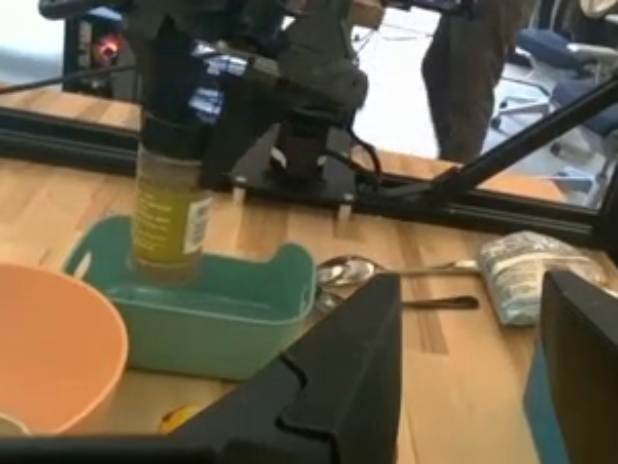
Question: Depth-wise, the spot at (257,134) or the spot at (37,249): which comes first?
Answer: spot at (257,134)

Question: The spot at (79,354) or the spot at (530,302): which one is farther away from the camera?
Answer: spot at (530,302)

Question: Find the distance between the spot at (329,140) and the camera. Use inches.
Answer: 29.0

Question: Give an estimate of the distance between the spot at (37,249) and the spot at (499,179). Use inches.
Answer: 20.9

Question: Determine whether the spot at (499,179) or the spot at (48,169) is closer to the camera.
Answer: spot at (48,169)

